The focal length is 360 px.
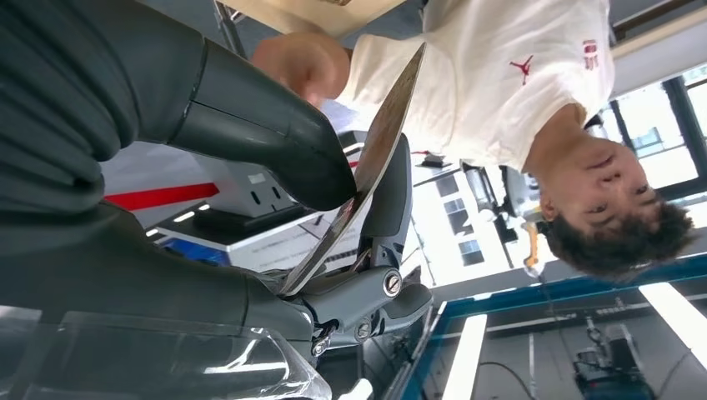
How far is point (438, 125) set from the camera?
0.712 meters

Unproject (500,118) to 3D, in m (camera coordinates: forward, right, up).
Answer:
(0.715, 0.296, 0.172)

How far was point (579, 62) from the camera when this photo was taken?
27.87 inches

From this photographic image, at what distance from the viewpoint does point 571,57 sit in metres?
0.699

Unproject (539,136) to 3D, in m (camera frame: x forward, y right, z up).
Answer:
(0.726, 0.379, 0.139)

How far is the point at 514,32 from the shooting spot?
66.7 centimetres

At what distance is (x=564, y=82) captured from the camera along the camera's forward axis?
28.00 inches

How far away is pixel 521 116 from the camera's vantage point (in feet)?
2.365

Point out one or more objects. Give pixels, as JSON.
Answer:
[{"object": "ID card", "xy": [371, 158]}]

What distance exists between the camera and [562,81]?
0.708m

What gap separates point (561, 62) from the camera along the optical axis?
694 mm
